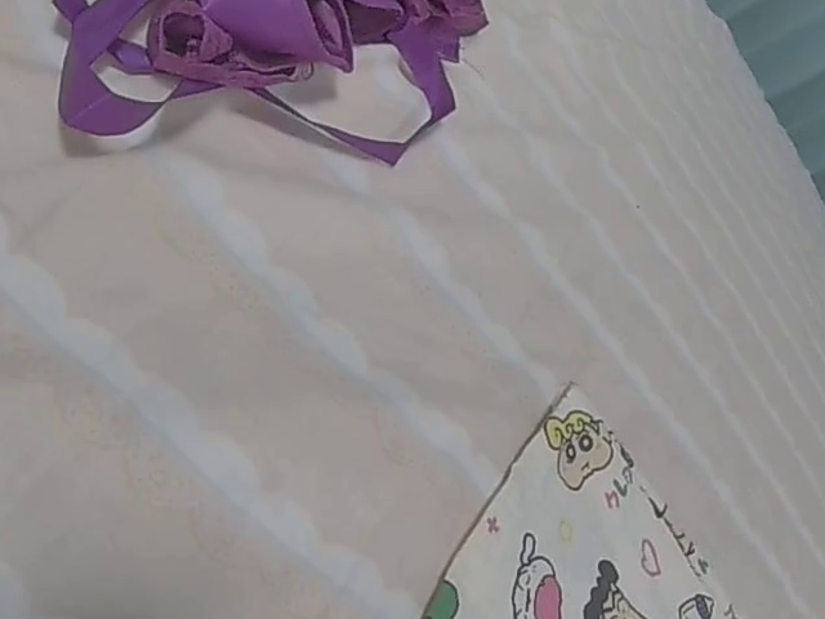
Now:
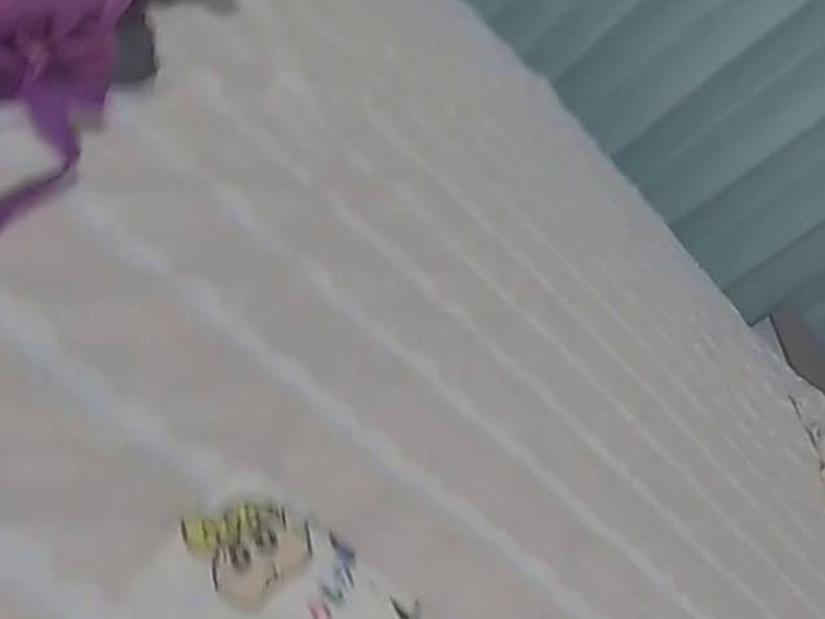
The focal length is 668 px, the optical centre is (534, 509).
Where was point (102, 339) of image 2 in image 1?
[476, 268]
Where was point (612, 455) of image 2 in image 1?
[769, 404]
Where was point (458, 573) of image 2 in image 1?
[678, 483]
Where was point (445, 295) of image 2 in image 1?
[670, 250]
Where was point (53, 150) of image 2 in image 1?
[422, 91]
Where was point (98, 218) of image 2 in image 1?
[456, 157]
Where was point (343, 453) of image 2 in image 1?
[617, 380]
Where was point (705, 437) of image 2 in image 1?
out of view
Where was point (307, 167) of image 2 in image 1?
[579, 121]
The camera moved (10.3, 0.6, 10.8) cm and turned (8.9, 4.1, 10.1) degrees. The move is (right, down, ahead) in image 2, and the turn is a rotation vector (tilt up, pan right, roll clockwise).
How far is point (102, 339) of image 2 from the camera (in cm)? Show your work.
In image 1: (476, 268)
Lens distortion: too large to triangulate
Depth ≈ 23.6 cm
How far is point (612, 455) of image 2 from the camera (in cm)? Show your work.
In image 1: (769, 404)
Lens distortion: too large to triangulate
Depth ≈ 51.4 cm
